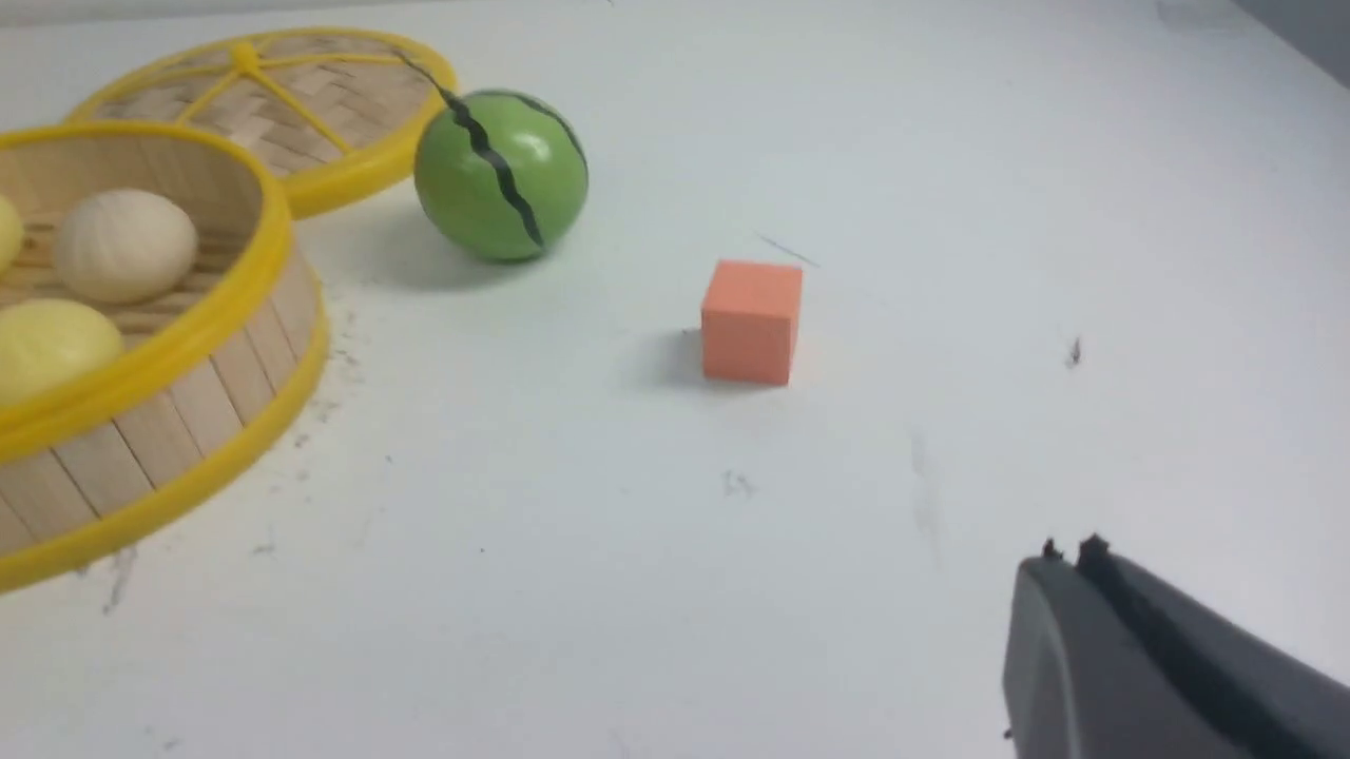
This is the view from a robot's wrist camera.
Is the x-value of the orange cube @ [752, 302] larger than that of the yellow bun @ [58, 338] in the image?

yes

Seen from the camera, which direction should I sweep my arm to get from the orange cube @ [752, 302] over to the woven lid: left or right?

left

If this photo were cut into a left photo and a right photo, which one, right or left, would the yellow bun mostly fit into?

left

If the woven lid swapped spots with whatever lies at the centre of the frame, would the woven lid head left or right?

right

